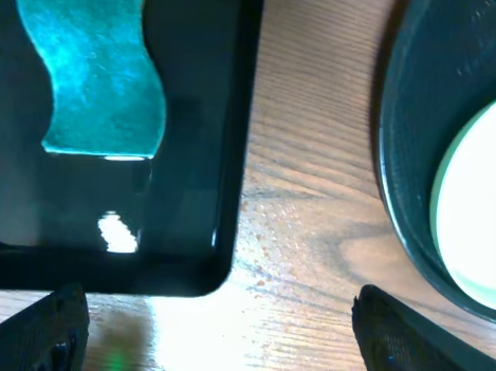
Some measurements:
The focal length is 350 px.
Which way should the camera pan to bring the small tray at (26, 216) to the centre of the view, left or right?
left
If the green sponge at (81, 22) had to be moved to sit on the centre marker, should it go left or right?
right
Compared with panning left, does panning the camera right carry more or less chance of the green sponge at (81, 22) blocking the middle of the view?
less
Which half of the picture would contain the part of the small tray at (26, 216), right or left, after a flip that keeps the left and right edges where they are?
left
